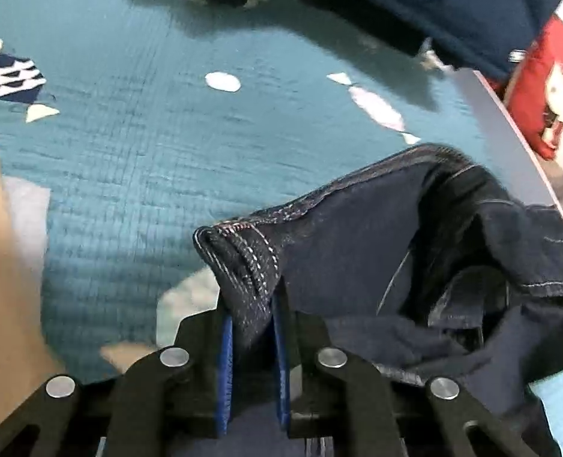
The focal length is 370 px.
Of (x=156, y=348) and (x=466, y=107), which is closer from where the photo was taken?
(x=156, y=348)

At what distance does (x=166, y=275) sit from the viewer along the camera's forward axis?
0.28 m

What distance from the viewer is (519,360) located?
23.7 cm

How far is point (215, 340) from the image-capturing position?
3.37 inches

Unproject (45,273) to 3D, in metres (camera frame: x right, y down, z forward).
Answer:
(-0.172, 0.037, 0.231)

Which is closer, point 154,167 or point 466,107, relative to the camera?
point 154,167

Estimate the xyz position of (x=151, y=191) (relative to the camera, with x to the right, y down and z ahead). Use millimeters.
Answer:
(-116, -32, 315)

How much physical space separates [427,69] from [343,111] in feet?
1.37

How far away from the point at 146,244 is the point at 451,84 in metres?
0.80

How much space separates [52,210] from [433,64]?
893 millimetres

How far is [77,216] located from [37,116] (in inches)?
4.89

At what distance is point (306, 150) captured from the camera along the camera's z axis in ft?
1.46

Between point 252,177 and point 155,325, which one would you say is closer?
point 155,325

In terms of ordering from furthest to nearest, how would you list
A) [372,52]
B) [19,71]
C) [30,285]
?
[372,52], [19,71], [30,285]

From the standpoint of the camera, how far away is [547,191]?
0.56 meters

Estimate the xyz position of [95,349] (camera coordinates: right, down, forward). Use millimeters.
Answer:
(-127, 88, 225)

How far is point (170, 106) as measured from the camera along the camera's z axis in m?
0.38

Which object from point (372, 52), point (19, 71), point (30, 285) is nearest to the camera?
point (30, 285)

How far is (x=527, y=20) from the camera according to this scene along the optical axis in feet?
1.27

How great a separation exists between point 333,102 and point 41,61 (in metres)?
0.41

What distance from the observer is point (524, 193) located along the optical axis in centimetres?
60.7

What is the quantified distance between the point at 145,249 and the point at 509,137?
70.8 cm

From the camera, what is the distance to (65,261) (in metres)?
0.24
